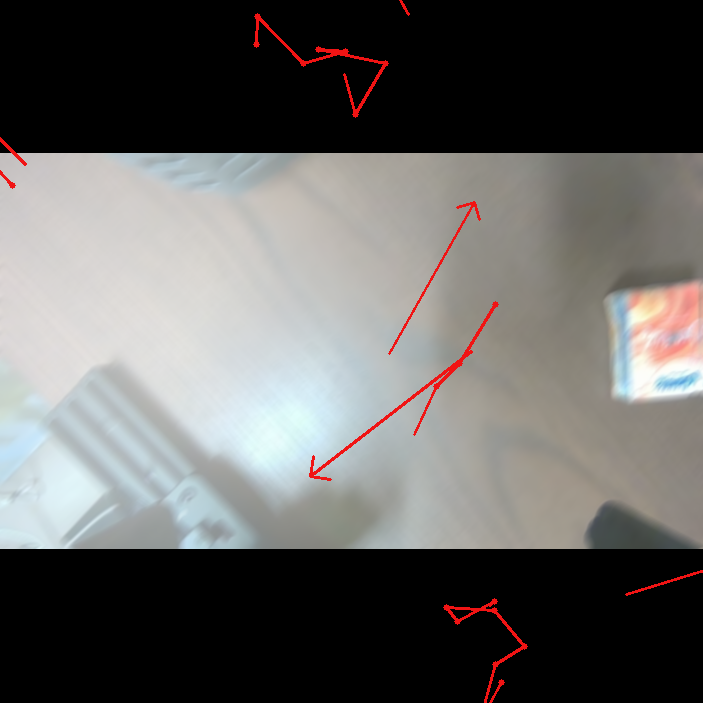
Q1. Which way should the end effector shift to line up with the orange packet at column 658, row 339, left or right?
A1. Right.

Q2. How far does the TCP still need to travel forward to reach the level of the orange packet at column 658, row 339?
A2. 18.4cm.

